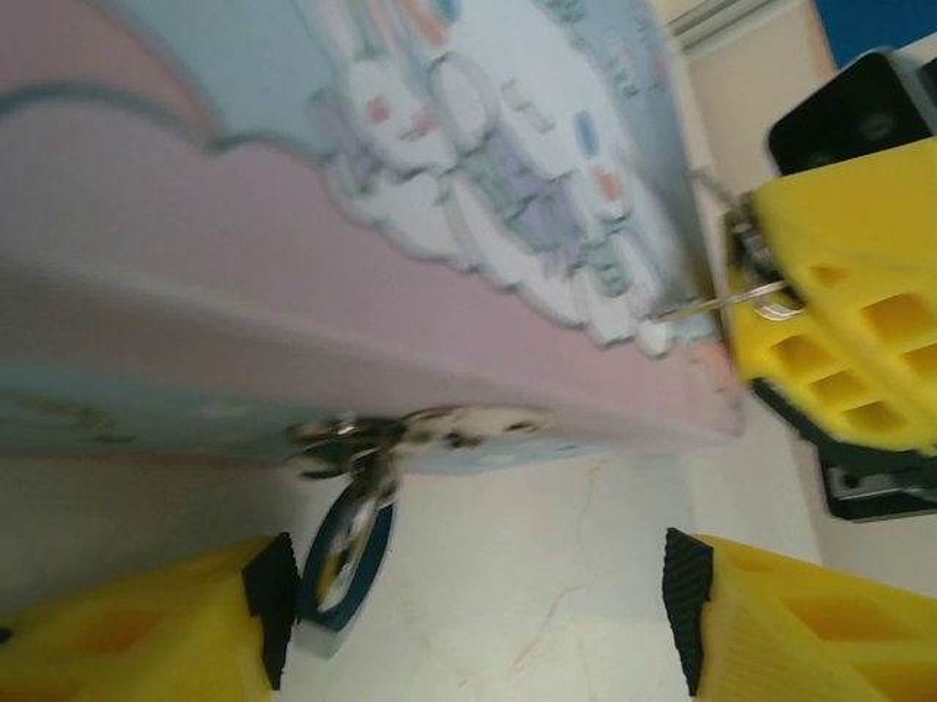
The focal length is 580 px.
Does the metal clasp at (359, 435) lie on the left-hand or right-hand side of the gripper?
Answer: left
